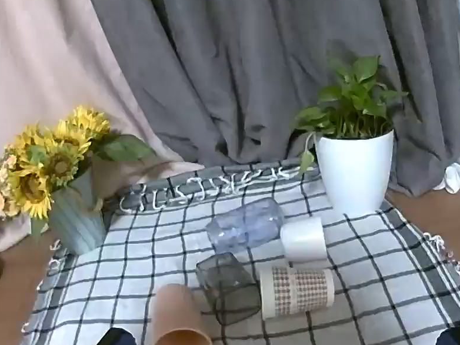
Operator: camera fixed. does the white plant pot near (356, 168) move left or right to get centred horizontally?
[A] right
[B] left
Robot: B
Operator: Compared with 0.16 metres, is the white plant pot near (356, 168) wider?
[A] No
[B] Yes
Robot: A
Operator: To reach the white plant pot near (356, 168) in this image, which way should the white cup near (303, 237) go vertically?
[A] down
[B] up
Robot: B
